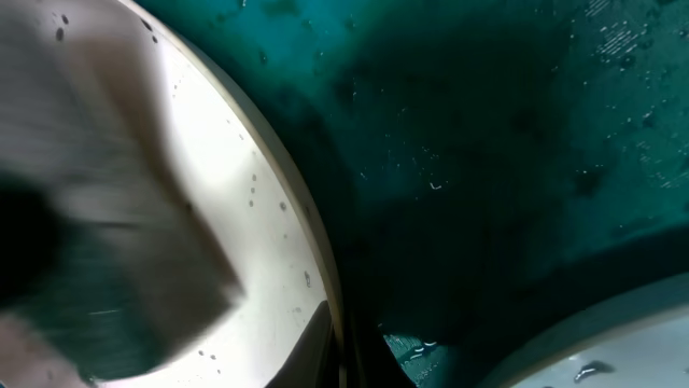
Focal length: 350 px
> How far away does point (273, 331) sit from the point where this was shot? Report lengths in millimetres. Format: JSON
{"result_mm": 112}
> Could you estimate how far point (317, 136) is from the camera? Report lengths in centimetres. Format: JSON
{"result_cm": 8.8}
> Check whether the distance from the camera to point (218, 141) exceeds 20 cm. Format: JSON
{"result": false}
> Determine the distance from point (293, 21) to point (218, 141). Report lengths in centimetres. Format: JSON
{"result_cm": 4.0}
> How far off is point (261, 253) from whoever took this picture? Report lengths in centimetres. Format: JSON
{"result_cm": 10.7}
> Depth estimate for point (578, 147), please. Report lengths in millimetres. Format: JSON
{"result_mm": 69}
